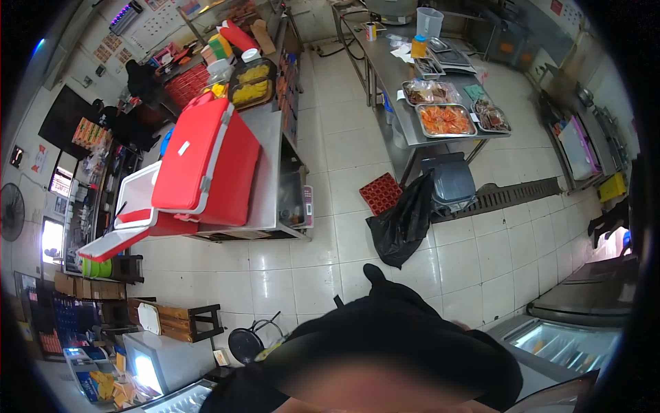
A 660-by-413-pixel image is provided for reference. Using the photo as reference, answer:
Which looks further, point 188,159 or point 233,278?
point 233,278

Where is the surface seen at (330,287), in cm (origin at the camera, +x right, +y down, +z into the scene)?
(6.5, 61.0, 155.9)

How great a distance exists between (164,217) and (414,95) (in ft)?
4.390

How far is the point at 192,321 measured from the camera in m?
1.336

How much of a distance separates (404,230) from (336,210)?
594 millimetres

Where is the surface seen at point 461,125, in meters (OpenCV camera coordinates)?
(0.679, -0.405, 0.812)

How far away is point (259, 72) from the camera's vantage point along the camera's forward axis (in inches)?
49.99

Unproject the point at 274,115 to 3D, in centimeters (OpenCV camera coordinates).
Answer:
(-27.7, -53.8, 113.3)

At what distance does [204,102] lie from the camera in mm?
916

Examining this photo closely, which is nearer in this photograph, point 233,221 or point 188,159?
point 188,159

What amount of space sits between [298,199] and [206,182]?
809 mm

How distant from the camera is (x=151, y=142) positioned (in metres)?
2.399

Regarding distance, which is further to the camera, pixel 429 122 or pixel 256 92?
pixel 256 92

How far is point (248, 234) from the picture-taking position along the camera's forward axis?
1554 millimetres

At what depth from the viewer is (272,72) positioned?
4.065ft

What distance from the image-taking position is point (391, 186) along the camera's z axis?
1590 mm

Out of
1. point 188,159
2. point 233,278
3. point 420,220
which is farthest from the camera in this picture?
point 233,278

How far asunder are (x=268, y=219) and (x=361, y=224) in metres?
0.908

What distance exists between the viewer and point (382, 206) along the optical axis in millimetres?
1567

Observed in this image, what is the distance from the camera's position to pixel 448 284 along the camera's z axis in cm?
137.8

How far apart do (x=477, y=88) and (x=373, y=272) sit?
1.472 meters

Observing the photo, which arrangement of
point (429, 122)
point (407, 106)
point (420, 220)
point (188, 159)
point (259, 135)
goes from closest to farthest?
point (188, 159) → point (429, 122) → point (407, 106) → point (259, 135) → point (420, 220)

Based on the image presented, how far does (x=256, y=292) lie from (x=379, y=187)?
1355 mm
